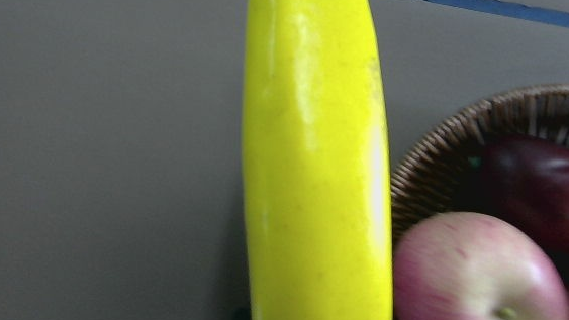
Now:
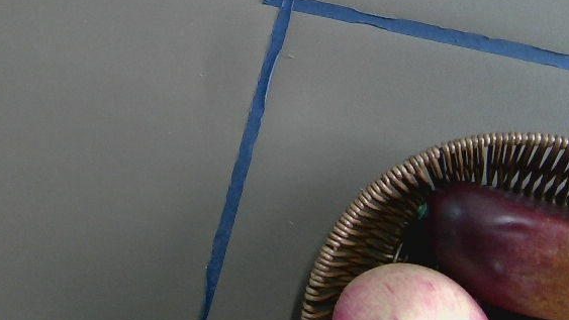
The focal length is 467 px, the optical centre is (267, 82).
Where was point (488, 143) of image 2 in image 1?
[536, 94]
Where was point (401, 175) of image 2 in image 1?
[453, 126]
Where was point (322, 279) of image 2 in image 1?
hidden
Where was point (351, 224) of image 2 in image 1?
[407, 175]
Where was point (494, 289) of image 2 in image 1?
[550, 228]
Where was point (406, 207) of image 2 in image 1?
[457, 163]
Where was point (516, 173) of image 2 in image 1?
[562, 126]
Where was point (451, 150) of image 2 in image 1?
[499, 102]
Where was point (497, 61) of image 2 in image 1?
[536, 27]
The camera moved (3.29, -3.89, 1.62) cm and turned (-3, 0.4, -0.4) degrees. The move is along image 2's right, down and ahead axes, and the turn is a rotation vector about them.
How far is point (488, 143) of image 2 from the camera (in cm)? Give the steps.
In image 1: (536, 94)
Lens distortion: small
Without the rotation = (536, 94) rotated by (3, -0.4, 0.4) degrees = (532, 71)
Shift in y = 71 - 143 = -72 px
Pixels from centre = 71 - 82 = -11 px
Depth = (focal length * move down - pixels from centre * move ahead) / shift = (467 * (-3.89) - (-11) * 1.62) / (-72) = (-1816.63 - (-17.82)) / (-72) = -1798.81 / (-72) = 25.0 cm
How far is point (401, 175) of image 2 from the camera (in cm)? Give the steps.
In image 1: (453, 126)
Lens distortion: small
Without the rotation = (453, 126) rotated by (3, -0.4, 0.4) degrees = (448, 103)
Shift in y = 103 - 175 = -72 px
Pixels from centre = 103 - 82 = 21 px
Depth = (focal length * move down - pixels from centre * move ahead) / shift = (467 * (-3.89) - 21 * 1.62) / (-72) = (-1816.63 - 34.02) / (-72) = -1850.65 / (-72) = 25.7 cm
